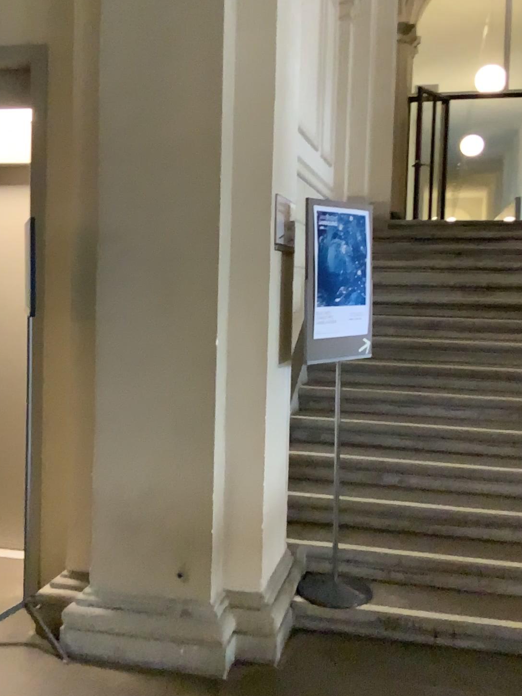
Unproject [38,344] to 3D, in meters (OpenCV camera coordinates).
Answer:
(-1.10, -0.02, 3.76)

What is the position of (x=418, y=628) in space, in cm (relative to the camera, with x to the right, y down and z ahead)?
(68, 121, 338)

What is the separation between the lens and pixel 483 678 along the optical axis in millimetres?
3124

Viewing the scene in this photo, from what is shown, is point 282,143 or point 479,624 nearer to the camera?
point 282,143

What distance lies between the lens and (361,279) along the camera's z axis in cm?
364

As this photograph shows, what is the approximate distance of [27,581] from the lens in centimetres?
381

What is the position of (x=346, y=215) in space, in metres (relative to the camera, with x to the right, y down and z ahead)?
(0.40, -0.62, 3.56)

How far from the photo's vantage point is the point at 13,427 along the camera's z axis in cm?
441

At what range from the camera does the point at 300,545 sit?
13.0 ft

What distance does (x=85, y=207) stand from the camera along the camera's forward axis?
126 inches

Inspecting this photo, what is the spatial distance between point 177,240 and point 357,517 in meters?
1.84

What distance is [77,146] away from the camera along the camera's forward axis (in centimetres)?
342

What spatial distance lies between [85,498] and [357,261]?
1.66 metres

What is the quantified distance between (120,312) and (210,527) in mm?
956

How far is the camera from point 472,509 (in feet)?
13.1

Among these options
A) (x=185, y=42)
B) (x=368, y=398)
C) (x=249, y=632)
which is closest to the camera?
(x=185, y=42)

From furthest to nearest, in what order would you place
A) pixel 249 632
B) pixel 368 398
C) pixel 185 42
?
pixel 368 398 > pixel 249 632 > pixel 185 42

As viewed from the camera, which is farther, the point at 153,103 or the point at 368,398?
the point at 368,398

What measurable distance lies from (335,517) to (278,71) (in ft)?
7.41

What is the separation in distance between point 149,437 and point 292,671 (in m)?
1.10

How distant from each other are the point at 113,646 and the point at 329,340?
1.57 m

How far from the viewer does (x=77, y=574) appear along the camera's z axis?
3.43m
